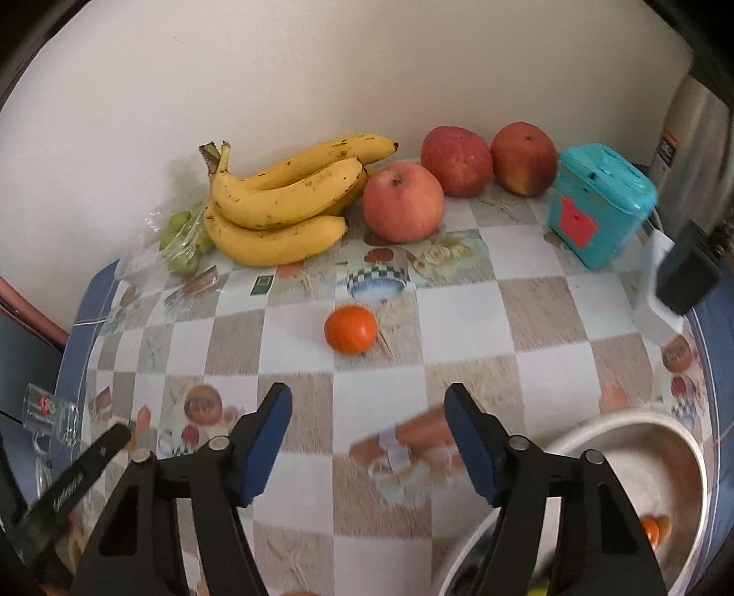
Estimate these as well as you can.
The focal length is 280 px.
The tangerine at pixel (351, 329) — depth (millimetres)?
187 millimetres
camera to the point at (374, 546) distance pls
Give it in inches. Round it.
6 inches
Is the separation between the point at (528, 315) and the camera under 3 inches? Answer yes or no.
no
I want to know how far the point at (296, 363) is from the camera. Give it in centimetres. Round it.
22 centimetres
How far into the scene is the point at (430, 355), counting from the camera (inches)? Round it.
8 inches
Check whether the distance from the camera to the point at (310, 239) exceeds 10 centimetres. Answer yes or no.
yes
